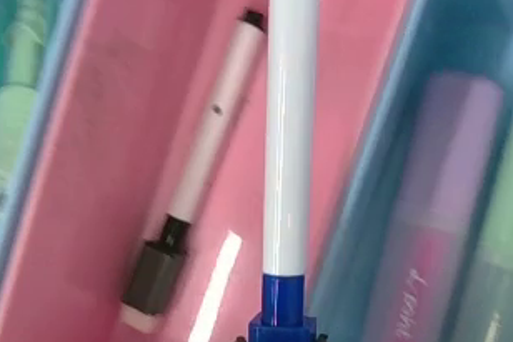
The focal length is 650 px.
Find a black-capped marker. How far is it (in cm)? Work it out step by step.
Position in the image: (200, 167)
Opposite edges: (136, 327), (254, 12)
Apparent span = sqrt((254 - 136)^2 + (327 - 12)^2) = 336 px
Actual span: about 11.2 cm
Depth = focal length * actual span / apparent span = 650 * 11.2 / 336 = 21.7 cm
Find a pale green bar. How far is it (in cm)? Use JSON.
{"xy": [19, 84], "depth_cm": 21.8}
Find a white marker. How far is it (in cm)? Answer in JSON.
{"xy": [293, 84], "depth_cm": 12.4}
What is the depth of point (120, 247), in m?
0.219
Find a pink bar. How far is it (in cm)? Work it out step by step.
Position in the image: (438, 234)
Opposite edges: (385, 243), (461, 263)
Apparent span = sqrt((461 - 385)^2 + (263 - 243)^2) = 79 px
Actual span: about 2.3 cm
Depth = focal length * actual span / apparent span = 650 * 2.3 / 79 = 18.9 cm
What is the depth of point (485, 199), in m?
0.196
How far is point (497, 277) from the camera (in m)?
0.191
